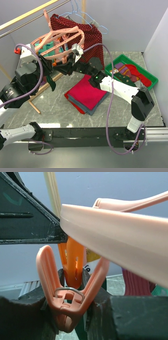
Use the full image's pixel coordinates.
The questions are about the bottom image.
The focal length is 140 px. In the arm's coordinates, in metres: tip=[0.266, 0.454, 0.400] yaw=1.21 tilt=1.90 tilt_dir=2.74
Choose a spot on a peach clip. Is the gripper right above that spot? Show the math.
Peach clip: pixel (68, 312)
Spot straight below the gripper: (72, 272)
Error right in the image ≈ 0.004 m
Error up in the image ≈ -0.067 m
Image right, in the arm's axes = (cos(yaw), sin(yaw)) = (cos(1.21), sin(1.21)) = (0.353, 0.936)
Image up, in the arm's axes = (-sin(yaw), cos(yaw)) = (-0.936, 0.353)
Move = error right × image right + error up × image up = 0.004 × (0.353, 0.936) + (-0.067) × (-0.936, 0.353) = (0.064, -0.020) m
New position = tip + move = (0.266, 0.454) + (0.064, -0.020) = (0.330, 0.434) m
Length of the move = √(0.064² + (-0.020)²) = 0.067 m
Lined up (within 0.02 m)? 0.067 ≥ 0.02, so no
